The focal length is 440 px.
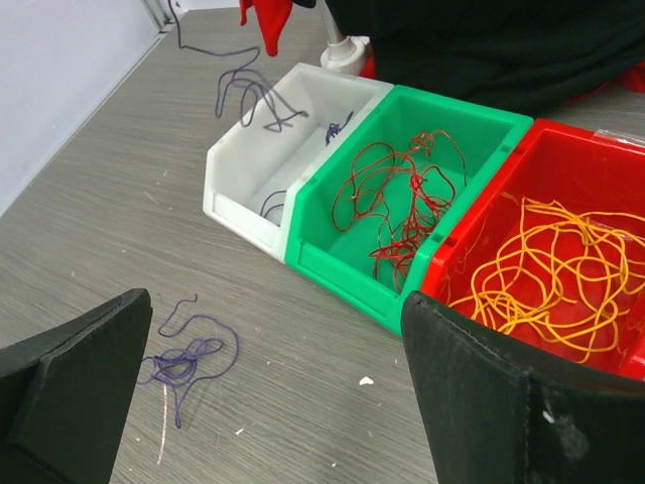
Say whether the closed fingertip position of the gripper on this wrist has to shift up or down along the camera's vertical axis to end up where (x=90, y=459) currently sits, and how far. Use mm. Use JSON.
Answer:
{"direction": "down", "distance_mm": 33}

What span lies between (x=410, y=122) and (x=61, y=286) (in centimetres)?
42.0

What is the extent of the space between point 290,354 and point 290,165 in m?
0.216

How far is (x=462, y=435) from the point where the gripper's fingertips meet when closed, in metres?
0.071

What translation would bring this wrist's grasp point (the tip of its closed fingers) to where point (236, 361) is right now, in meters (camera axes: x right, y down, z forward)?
(-0.057, 0.083, 0.221)

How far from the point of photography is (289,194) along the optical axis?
357 millimetres

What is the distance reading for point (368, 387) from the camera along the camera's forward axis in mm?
329

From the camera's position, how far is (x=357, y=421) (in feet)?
1.042

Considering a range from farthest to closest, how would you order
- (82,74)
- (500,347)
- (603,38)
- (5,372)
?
(82,74)
(603,38)
(500,347)
(5,372)

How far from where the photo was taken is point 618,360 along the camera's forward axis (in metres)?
0.264

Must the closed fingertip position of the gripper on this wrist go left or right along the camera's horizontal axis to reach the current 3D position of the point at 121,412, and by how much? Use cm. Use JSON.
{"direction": "left", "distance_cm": 4.0}

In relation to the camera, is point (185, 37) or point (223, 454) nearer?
point (223, 454)

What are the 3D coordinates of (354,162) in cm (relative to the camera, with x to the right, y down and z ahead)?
(2.6, -6.7, 37.3)

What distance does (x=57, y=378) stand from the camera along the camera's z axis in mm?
84

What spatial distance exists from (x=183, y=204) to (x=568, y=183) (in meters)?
0.380

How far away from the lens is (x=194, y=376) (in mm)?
371

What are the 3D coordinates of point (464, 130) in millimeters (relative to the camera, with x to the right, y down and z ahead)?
(114, -91, 368)

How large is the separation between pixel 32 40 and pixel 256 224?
0.570m

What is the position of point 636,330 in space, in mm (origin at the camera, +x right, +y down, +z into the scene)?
(173, 49, 255)

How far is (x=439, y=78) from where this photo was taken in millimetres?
447

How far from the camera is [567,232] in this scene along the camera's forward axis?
13.72 inches

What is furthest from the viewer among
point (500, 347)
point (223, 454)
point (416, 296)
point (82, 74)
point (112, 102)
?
point (82, 74)

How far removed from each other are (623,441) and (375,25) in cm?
43.1

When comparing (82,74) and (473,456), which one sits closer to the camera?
(473,456)

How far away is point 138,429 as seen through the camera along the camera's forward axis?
0.355 meters

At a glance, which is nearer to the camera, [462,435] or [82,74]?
[462,435]

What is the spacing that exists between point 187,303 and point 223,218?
0.296ft
